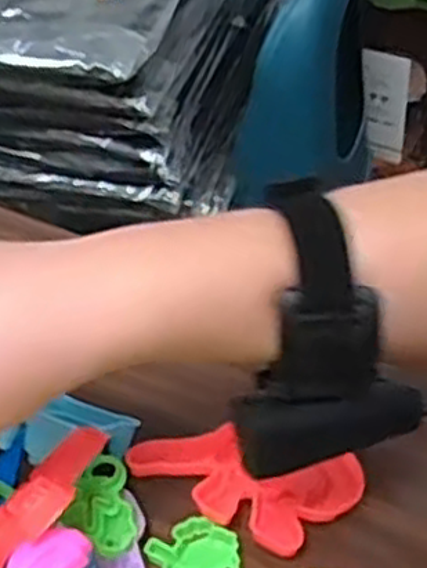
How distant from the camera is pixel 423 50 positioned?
4.456ft

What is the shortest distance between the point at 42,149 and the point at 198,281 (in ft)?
2.372

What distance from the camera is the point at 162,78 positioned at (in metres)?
0.899

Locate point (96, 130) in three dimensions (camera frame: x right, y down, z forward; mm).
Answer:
(-119, -155, 934)

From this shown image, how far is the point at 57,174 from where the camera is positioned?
1.005 m

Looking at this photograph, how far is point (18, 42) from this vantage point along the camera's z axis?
2.875 feet

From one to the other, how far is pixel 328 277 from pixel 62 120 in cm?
67.9

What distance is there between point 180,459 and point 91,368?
140 millimetres

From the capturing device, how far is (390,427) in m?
0.343

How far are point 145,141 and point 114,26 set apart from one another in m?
0.111

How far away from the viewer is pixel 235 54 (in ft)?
3.503

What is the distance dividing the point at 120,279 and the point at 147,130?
2.064 ft

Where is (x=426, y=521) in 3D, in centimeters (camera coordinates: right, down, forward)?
(10.0, 11.2, 41.8)

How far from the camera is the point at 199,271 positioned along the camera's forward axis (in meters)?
0.296

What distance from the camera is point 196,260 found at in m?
0.297

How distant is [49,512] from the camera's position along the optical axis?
35.4cm

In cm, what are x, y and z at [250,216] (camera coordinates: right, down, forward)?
(1.3, -2.4, 32.3)
